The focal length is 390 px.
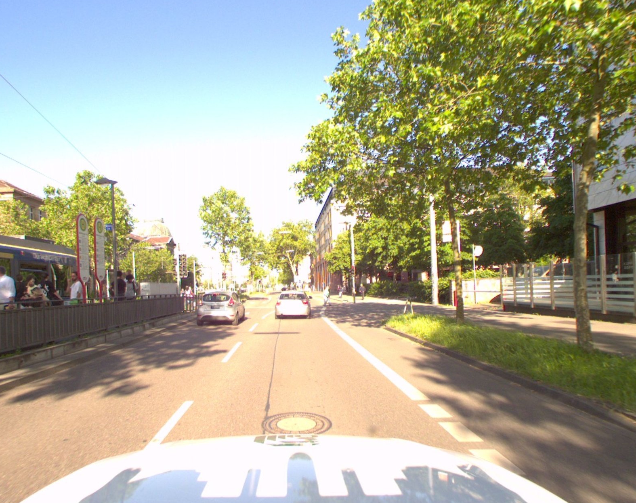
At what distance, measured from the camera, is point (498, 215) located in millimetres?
42582

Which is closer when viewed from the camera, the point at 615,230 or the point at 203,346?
the point at 203,346

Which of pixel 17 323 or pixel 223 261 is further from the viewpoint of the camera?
pixel 223 261

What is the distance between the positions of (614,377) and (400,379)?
108 inches

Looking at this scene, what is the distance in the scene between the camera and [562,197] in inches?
1277

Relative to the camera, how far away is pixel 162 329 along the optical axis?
13.0 metres

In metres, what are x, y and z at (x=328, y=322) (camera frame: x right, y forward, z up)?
(0.41, 17.17, -3.09)

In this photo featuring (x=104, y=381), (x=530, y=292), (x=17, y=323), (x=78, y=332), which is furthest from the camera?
(x=530, y=292)

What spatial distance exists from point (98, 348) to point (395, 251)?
33.4m

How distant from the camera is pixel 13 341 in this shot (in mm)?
6492

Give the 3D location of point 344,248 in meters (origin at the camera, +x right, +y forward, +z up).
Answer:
(3.42, 56.32, 0.36)

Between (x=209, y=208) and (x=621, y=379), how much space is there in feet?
121

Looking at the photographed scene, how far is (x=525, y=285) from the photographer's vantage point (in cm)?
1903

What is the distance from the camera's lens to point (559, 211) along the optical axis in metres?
32.6

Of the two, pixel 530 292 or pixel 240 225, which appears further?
pixel 240 225

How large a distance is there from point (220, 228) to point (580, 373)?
33.3m

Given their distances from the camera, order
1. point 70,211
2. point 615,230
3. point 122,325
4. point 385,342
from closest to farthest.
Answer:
point 385,342 < point 122,325 < point 615,230 < point 70,211

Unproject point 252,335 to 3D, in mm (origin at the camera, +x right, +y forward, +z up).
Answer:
(-2168, 12465, -2711)

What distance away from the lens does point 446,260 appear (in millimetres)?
28137

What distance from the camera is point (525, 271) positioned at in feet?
62.4

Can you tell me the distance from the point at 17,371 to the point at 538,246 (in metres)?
36.1

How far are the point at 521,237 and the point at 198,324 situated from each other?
36.0 m

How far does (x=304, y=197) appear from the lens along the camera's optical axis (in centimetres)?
1233
